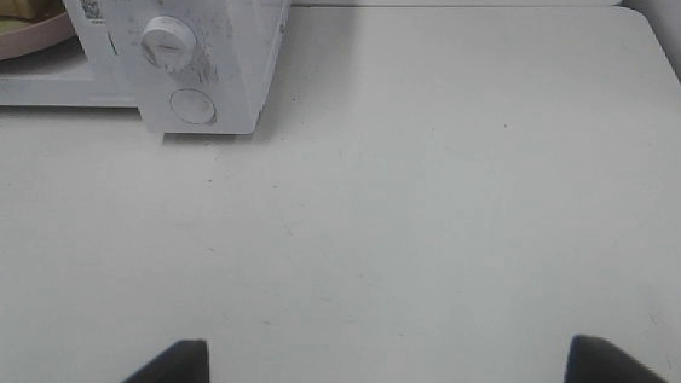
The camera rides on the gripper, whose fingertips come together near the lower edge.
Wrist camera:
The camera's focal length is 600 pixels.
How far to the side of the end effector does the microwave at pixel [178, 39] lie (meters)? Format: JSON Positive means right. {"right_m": -0.141}
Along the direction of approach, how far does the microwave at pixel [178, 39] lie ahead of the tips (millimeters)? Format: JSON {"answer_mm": 354}
